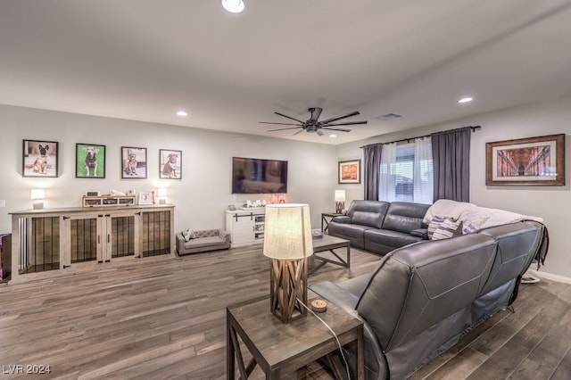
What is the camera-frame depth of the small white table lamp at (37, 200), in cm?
375.4
